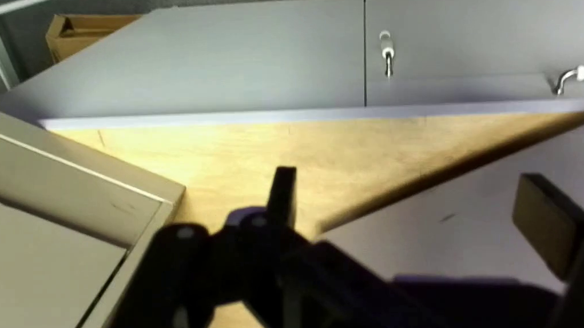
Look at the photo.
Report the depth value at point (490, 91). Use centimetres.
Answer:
52.0
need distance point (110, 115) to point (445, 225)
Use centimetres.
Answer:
44.7
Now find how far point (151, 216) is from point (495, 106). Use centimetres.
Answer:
42.5
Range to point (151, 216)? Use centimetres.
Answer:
52.3
